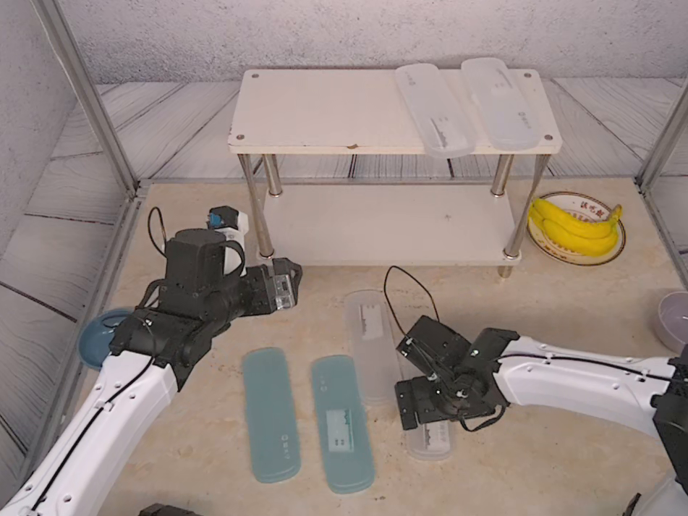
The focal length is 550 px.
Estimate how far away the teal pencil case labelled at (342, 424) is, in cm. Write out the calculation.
Edge pixels: (333, 353), (352, 495)
Actual span ~ 22.8 cm
Apparent span = sqrt((352 - 333)**2 + (495 - 353)**2) = 143 px
Depth = focal length * actual span / apparent span = 550 * 22.8 / 143 = 87.7 cm
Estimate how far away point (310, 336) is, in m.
0.99
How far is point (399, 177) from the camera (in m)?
1.28
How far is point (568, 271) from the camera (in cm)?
107.5
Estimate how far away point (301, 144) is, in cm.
80.8
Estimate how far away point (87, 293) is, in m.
1.10
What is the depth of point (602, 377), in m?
0.53
